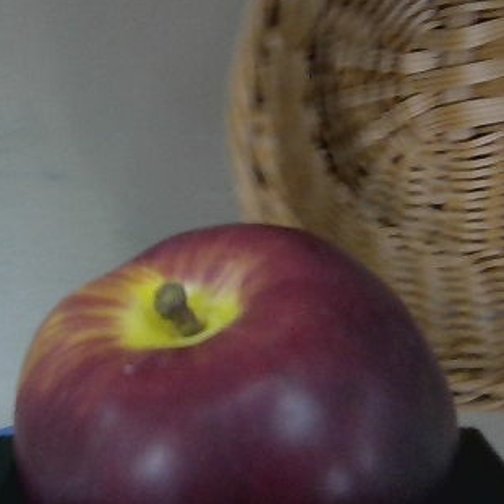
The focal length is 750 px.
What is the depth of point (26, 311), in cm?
33.2
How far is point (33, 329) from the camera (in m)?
0.34
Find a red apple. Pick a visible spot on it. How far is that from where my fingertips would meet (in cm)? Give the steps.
Where the fingertips would meet: at (231, 458), depth ≈ 16.0 cm
Red apple: at (234, 402), depth ≈ 11.7 cm
Forward = object depth − fingertip depth = 11.7 − 16.0 = -4.3 cm
Right of the fingertips ≈ -0.3 cm
Down from the fingertips ≈ -2.4 cm
Distance = √(forward² + right² + down²) = √((-4.3)² + (-0.3)² + (-2.4)²) = 4.9 cm
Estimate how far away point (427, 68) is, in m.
0.29
